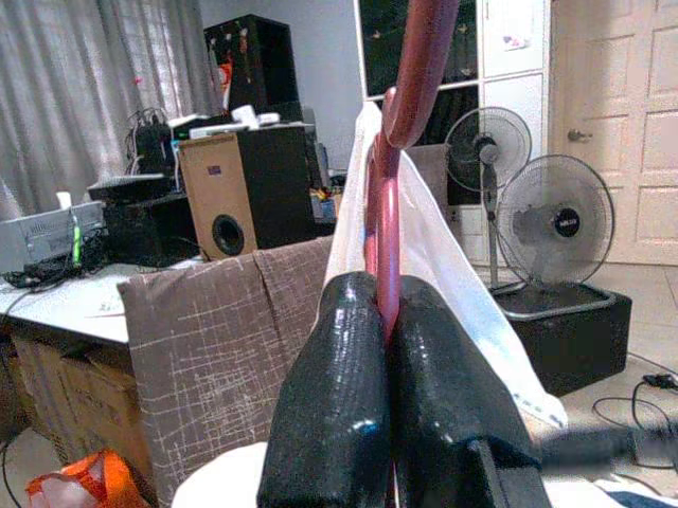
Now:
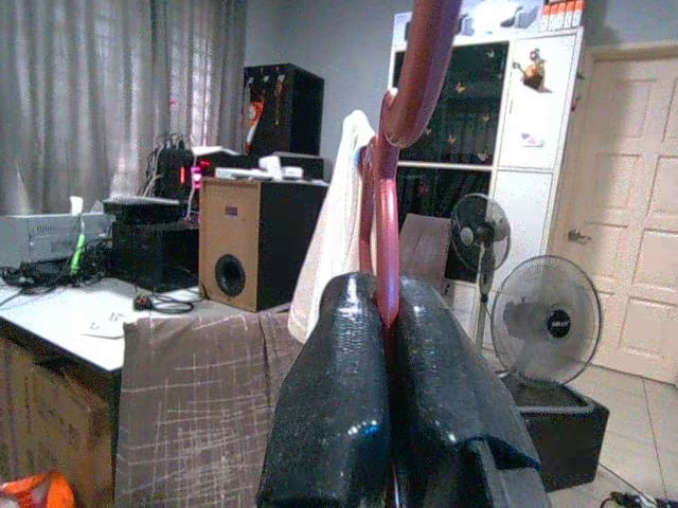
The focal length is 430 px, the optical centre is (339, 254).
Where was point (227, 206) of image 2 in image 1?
[209, 166]
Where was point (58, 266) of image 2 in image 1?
[61, 261]
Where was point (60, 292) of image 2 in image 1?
[68, 285]
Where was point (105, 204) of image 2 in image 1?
[90, 192]
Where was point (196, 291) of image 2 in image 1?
[199, 259]
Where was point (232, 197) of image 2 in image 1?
[212, 155]
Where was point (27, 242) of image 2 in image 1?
[24, 245]
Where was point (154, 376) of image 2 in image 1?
[158, 329]
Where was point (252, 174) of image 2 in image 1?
[227, 127]
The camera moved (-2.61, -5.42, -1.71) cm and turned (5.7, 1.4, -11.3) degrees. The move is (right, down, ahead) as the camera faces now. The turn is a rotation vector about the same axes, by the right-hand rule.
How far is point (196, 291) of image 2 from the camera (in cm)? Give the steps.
In image 1: (199, 259)
Lens distortion: small
With the camera's turn undone = (199, 259) rotated by (-5.7, -1.4, 11.3) degrees = (184, 273)
Parallax in y = 273 − 291 = -18 px
Pixels from centre = 273 − 254 = 19 px
Depth = (focal length × move down − pixels from centre × move ahead) / parallax = (430 × (-5.42) − 19 × (-1.71)) / (-18) = (-2330.6 − (-32.49)) / (-18) = -2298.11 / (-18) = 127.7 cm
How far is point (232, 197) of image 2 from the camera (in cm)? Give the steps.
In image 1: (212, 155)
Lens distortion: small
With the camera's turn undone = (212, 155) rotated by (-5.7, -1.4, 11.3) degrees = (221, 175)
Parallax in y = 175 − 197 = -22 px
Pixels from centre = 175 − 254 = -79 px
Depth = (focal length × move down − pixels from centre × move ahead) / parallax = (430 × (-5.42) − (-79) × (-1.71)) / (-22) = (-2330.6 − 135.09) / (-22) = -2465.69 / (-22) = 112.1 cm
